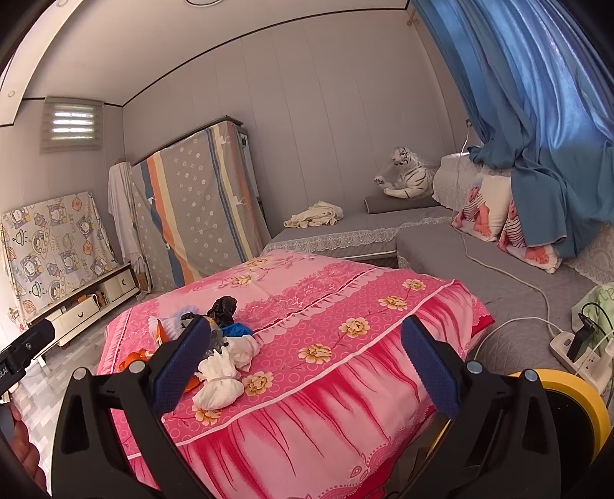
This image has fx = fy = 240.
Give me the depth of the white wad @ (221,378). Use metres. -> About 0.25m from the camera.
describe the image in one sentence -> A wide-angle view of a grey-walled room with a large surface covered in a pink floral cloth, a small pile of mixed items on it, and grey cushioned seating behind and to the right.
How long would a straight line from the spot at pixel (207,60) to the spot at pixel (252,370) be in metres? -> I'd say 3.44m.
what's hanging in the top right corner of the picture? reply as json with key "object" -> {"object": "blue curtain"}
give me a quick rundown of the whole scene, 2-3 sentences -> It's an indoor room with grey panelled walls, grey seating along the back and right, and a striped, patterned cloth draped over a tall piece of furniture at the back left. A pink flowered cloth covers the big surface in the middle, with a heap of bunched-up fabric or bags on its left side. Dark gripper parts show along the bottom, and there's a yellow-rimmed container at the lower right.
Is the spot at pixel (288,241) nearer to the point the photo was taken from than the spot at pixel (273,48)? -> yes
